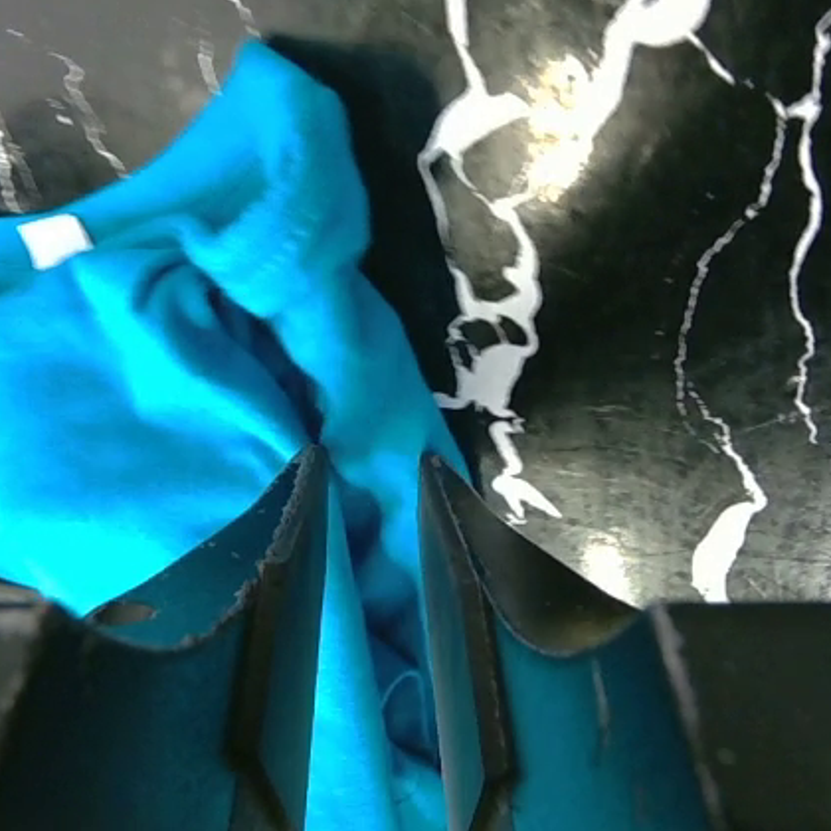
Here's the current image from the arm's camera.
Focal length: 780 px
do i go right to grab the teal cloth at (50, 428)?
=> no
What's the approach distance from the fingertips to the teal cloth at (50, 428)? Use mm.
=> 18 mm
